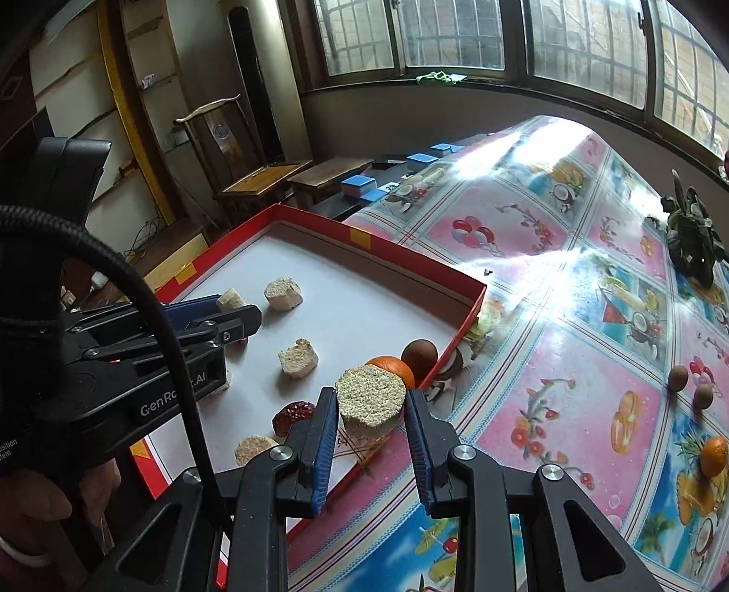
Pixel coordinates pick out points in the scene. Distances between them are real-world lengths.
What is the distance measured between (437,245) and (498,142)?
0.23m

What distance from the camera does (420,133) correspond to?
132.8cm

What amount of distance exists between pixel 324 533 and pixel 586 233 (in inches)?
15.66

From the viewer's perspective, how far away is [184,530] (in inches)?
1.62

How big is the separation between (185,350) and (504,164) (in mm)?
395

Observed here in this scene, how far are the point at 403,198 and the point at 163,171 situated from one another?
5.862 feet

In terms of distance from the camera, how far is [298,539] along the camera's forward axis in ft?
0.40

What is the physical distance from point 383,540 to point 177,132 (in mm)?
1963

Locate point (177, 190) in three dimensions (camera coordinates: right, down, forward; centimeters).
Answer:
(-117.3, -69.4, 150.2)

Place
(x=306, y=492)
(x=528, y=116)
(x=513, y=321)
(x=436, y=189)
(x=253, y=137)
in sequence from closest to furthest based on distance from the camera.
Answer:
(x=306, y=492)
(x=513, y=321)
(x=436, y=189)
(x=528, y=116)
(x=253, y=137)

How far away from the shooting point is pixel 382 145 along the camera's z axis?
1.53 m

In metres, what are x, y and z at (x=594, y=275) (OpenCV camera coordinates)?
(0.237, -0.028, 0.236)

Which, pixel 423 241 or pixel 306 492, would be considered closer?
pixel 306 492

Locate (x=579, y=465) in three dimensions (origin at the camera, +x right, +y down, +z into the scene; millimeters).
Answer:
(137, 103, 124)

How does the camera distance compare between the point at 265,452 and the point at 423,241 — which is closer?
the point at 265,452

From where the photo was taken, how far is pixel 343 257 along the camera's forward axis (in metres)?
0.28

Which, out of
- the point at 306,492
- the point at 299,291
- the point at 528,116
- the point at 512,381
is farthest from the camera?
the point at 528,116

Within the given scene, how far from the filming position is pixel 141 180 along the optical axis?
1361 millimetres

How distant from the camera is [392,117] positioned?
136.5 centimetres

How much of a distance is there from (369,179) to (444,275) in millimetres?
213

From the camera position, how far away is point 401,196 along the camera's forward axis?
32.6cm

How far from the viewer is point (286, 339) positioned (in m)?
0.22

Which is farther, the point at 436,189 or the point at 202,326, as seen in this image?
the point at 436,189
